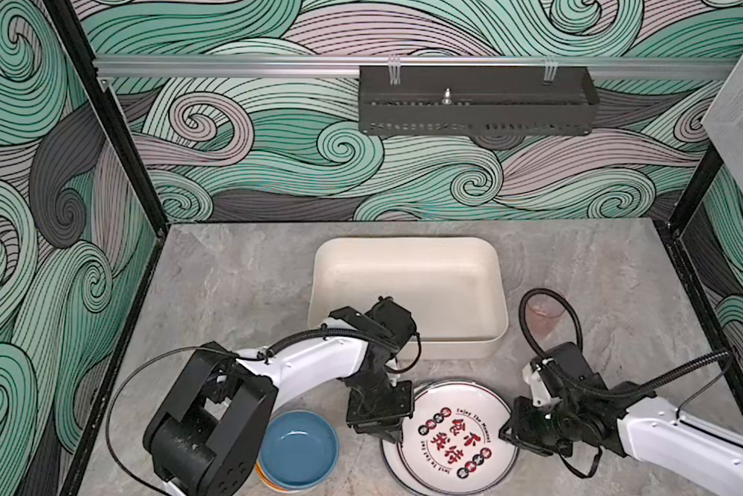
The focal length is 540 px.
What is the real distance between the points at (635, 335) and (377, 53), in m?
0.724
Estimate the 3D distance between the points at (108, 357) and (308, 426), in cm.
49.8
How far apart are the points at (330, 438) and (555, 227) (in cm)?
72.7
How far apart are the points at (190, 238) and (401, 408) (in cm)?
68.8
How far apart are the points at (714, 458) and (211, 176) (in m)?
1.052
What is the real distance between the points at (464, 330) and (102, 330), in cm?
70.0
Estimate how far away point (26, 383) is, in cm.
83.4
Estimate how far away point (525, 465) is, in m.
0.889
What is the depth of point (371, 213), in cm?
127.5
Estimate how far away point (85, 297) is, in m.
0.995
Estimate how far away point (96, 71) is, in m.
0.972
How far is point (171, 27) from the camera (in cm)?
94.6
